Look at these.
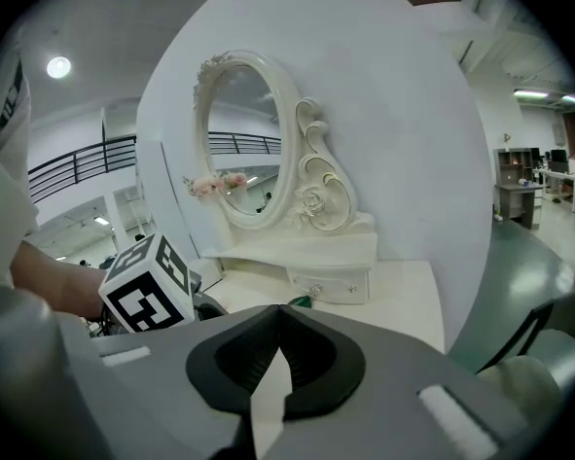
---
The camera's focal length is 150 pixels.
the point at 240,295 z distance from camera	39.0 centimetres
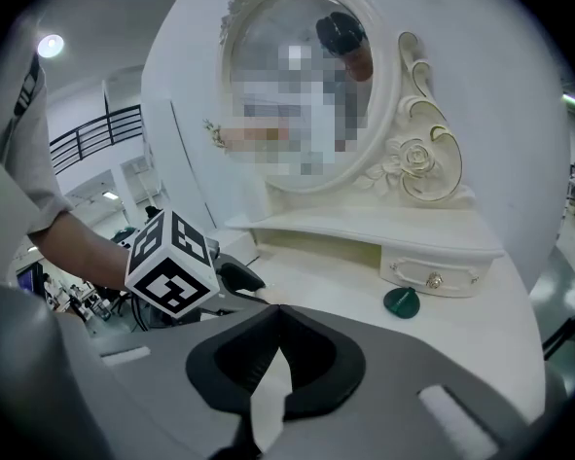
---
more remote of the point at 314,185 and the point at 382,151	the point at 314,185
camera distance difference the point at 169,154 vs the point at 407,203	62.2 centimetres
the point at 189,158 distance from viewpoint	96.1 centimetres
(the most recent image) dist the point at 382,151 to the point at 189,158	127.3 centimetres
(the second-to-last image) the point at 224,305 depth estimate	36.0 centimetres
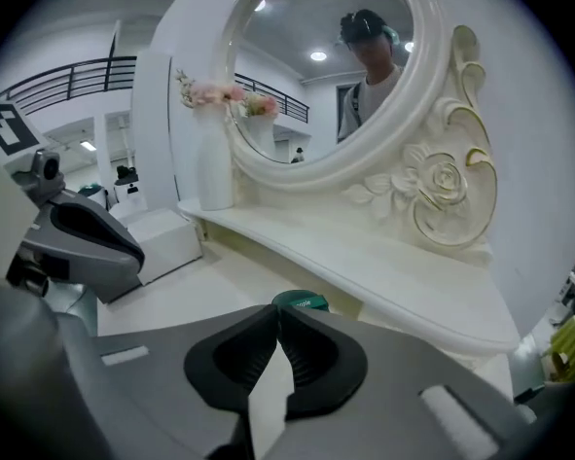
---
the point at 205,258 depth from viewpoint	30.2 centimetres
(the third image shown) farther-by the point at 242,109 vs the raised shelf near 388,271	19.5 centimetres
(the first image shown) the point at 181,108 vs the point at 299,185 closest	the point at 299,185
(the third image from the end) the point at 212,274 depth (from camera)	49.3 centimetres
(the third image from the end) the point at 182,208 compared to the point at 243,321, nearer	the point at 243,321
